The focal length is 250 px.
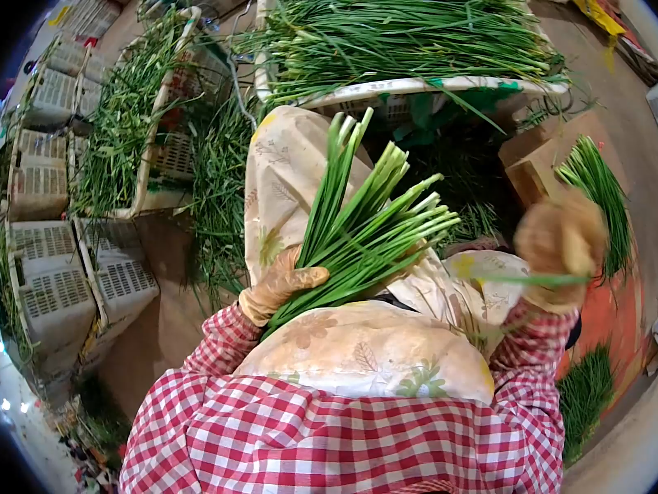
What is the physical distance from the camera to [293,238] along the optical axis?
1.233 ft

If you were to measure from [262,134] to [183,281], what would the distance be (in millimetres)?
819

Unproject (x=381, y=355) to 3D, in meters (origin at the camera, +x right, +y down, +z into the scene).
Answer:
(0.044, 0.094, 0.201)

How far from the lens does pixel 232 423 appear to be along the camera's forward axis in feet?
0.413

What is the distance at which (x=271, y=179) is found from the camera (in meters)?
0.331

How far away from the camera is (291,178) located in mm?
331

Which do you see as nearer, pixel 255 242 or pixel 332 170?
pixel 332 170

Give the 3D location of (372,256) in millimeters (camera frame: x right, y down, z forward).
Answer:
(52, 11, 297)

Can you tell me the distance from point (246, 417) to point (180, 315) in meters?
1.030

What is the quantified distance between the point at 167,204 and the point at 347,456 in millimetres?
757

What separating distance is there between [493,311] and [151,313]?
49.29 inches

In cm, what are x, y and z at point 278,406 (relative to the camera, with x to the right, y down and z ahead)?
(-3.6, 10.8, 14.5)

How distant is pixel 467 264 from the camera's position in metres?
0.563

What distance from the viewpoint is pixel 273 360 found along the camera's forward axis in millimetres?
212

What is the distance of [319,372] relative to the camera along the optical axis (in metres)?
0.191

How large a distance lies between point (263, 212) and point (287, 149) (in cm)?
9.5

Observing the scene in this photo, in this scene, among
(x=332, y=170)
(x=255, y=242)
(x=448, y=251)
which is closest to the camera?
(x=332, y=170)

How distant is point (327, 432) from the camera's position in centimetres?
11.6

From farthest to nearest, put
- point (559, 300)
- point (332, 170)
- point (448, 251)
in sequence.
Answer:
point (448, 251)
point (332, 170)
point (559, 300)

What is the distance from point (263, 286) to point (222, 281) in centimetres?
63.1

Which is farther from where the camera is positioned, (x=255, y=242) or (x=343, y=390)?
(x=255, y=242)

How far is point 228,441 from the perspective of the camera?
119 millimetres

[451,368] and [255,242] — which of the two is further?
[255,242]
